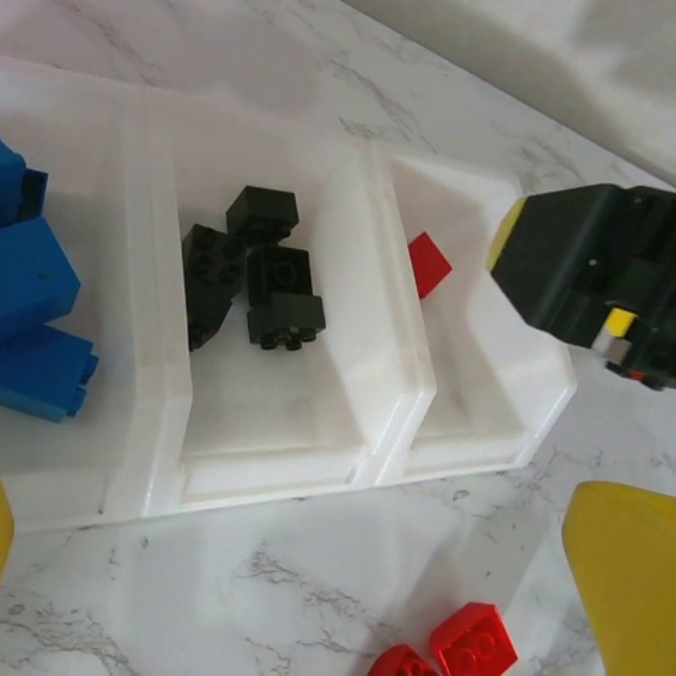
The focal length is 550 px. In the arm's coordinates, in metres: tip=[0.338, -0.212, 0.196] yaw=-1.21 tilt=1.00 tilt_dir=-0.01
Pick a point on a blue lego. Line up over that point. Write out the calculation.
Blue lego: at (34, 373)
Spot straight below the gripper: (88, 536)
Error right in the image: about -0.036 m
Error up in the image: about 0.062 m
Image right, in the arm's axes = (cos(yaw), sin(yaw)) = (cos(-1.21), sin(-1.21)) = (0.353, -0.936)
Image up, in the arm's axes = (-sin(yaw), cos(yaw)) = (0.936, 0.353)
Move = error right * image right + error up * image up = -0.036 * (0.353, -0.936) + 0.062 * (0.936, 0.353) = (0.045, 0.056) m
Goal = tip + move = (0.338, -0.212) + (0.045, 0.056) = (0.383, -0.156) m
Length of the move = sqrt(0.045^2 + 0.056^2) = 0.072 m
Lined up already (within 0.02 m)? 0.072 >= 0.02, so no
